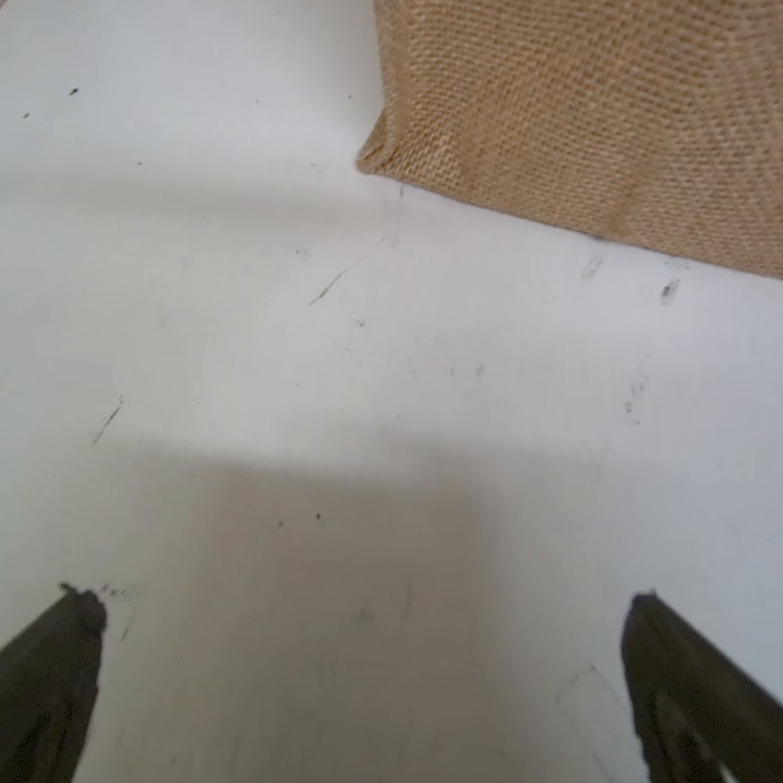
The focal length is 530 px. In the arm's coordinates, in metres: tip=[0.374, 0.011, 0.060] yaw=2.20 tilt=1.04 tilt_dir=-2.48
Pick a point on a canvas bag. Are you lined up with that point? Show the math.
Canvas bag: at (712, 57)
Going straight down, the gripper lands at: (370, 638)
Offset right in the image ≈ 0.079 m
Offset up in the image ≈ 0.101 m
Image right, in the arm's axes = (cos(yaw), sin(yaw)) = (cos(2.20), sin(2.20)) = (-0.589, 0.808)
Image up, in the arm's axes = (-sin(yaw), cos(yaw)) = (-0.808, -0.589)
Move = offset right × image right + offset up × image up = 0.079 × (-0.589, 0.808) + 0.101 × (-0.808, -0.589) = (-0.128, 0.004) m
New position = tip + move = (0.374, 0.011) + (-0.128, 0.004) = (0.246, 0.015) m
Length of the move = √((-0.128)² + 0.004²) = 0.128 m
Lined up (within 0.02 m)? 0.128 ≥ 0.02, so no
